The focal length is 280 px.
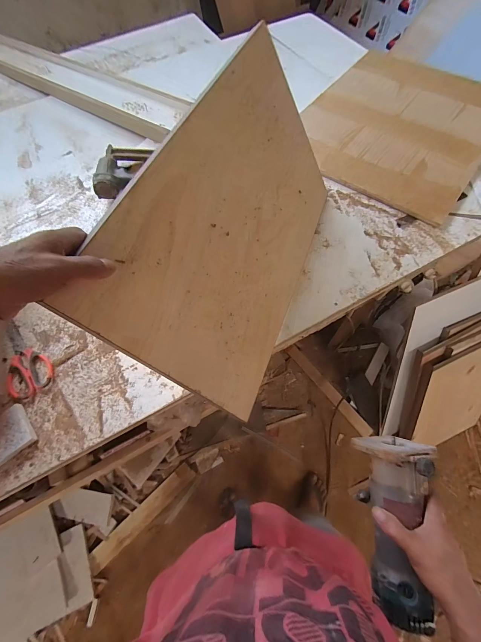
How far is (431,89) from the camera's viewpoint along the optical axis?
86.8cm

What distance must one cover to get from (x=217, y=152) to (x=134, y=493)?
122.0cm

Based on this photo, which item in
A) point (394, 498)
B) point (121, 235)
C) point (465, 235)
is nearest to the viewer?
point (121, 235)

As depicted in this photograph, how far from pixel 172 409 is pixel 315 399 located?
810 millimetres

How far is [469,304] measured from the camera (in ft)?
2.57

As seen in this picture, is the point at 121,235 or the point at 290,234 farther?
the point at 290,234

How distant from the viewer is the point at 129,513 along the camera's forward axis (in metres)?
1.08

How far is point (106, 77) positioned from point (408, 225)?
110.4 cm

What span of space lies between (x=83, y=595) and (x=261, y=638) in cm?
117.4

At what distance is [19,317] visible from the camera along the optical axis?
0.62m

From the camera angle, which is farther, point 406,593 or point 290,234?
point 290,234

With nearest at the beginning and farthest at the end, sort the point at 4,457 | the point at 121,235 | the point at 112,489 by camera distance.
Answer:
the point at 121,235, the point at 4,457, the point at 112,489

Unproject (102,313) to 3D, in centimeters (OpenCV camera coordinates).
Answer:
(-14.1, -0.8, 28.8)

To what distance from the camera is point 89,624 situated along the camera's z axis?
972 millimetres

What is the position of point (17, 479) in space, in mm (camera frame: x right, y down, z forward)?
(-389, 277, 492)

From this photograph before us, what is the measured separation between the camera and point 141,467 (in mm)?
1132

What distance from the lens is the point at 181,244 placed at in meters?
0.36

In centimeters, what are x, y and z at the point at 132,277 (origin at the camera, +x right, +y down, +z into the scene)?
(-12.0, -4.8, 31.0)

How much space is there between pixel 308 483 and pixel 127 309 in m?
1.12

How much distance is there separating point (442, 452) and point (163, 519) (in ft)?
3.85

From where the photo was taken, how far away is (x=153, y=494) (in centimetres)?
112.0

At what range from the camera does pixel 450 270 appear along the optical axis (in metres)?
1.31

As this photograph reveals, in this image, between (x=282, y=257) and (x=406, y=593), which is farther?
(x=282, y=257)
